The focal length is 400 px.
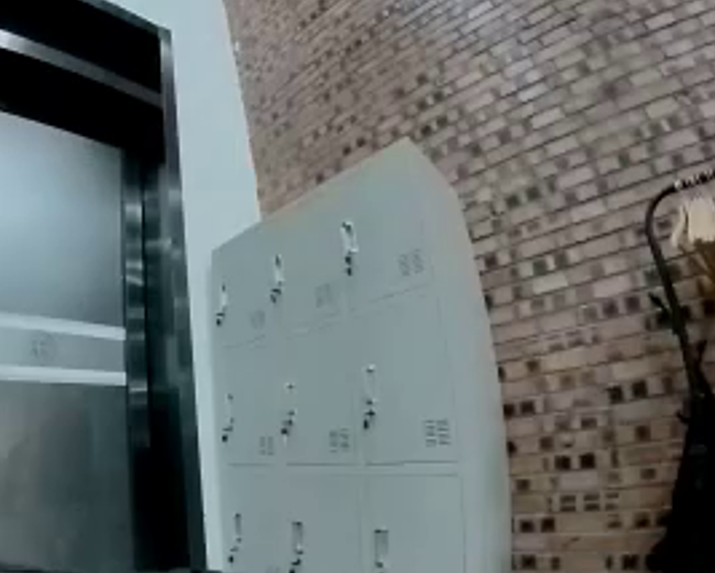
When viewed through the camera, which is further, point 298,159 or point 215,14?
point 215,14

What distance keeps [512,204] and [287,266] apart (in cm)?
80.0

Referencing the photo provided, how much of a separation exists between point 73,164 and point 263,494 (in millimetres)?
1574

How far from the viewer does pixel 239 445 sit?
1.31 meters

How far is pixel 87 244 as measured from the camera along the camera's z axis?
4.577ft

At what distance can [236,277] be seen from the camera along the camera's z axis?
1516 millimetres

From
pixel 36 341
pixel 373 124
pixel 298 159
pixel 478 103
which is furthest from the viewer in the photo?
pixel 298 159

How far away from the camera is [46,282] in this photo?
119.2 centimetres

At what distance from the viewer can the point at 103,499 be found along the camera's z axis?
1077 millimetres

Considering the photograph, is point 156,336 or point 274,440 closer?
point 274,440

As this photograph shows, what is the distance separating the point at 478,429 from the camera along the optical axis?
3.374 feet

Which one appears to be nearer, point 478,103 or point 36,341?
point 36,341

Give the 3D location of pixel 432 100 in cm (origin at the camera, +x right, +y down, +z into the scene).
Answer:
(33.1, -76.0, 172.9)

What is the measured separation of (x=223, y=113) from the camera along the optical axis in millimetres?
2169

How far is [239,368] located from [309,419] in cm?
36.3

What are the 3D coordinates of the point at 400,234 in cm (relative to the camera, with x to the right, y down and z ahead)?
(12.0, -14.5, 119.0)

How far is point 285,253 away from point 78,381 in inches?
34.65

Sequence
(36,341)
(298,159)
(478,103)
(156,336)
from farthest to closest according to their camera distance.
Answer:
(298,159), (478,103), (156,336), (36,341)

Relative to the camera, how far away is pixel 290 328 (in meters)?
1.32

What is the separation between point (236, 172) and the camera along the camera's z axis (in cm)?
205.7

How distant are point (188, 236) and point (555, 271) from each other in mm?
1345

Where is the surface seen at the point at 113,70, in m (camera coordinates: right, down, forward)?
(-1.092, -1.133, 1.700)

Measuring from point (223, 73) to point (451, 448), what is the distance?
2.42 m
